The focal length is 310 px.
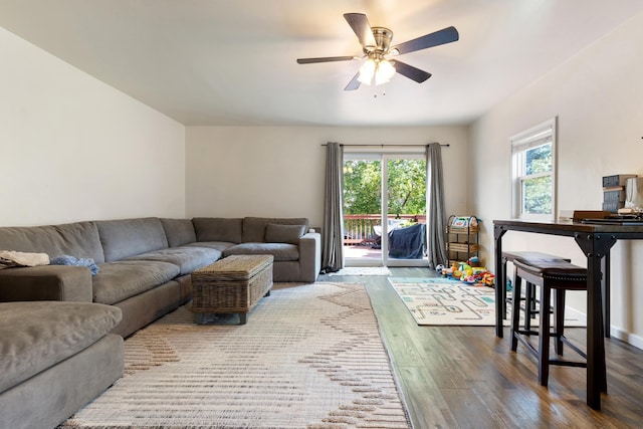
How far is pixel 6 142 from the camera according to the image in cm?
244

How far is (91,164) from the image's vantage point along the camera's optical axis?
3.28 m

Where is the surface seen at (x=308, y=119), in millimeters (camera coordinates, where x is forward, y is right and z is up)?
(4672, -191, 1453)

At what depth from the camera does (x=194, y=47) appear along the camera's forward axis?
8.46 ft

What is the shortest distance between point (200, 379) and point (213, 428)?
450 millimetres

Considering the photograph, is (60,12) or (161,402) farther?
(60,12)

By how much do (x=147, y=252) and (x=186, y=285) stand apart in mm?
866

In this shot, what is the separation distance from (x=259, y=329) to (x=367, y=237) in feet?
10.6

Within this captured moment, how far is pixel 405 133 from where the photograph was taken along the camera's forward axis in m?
5.13

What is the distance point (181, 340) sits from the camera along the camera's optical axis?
2.27m

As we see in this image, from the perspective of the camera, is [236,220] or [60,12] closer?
[60,12]

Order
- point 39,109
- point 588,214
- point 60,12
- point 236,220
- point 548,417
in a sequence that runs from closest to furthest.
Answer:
point 548,417 < point 588,214 < point 60,12 < point 39,109 < point 236,220

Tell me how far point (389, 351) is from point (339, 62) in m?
2.46

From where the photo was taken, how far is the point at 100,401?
1533mm

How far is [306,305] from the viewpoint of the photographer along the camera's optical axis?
3.08m

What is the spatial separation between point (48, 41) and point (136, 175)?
68.1 inches

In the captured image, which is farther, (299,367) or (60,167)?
(60,167)

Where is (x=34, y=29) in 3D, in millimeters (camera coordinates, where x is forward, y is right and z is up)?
(2361, -2208, 1423)

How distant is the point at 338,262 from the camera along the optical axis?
491 cm

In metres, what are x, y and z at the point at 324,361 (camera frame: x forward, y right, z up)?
(1.96, 0.02, -0.94)

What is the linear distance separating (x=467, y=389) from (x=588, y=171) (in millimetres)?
2205

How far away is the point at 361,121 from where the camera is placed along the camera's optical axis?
4.77 meters

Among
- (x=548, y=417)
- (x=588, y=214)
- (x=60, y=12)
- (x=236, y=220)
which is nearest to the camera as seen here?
(x=548, y=417)
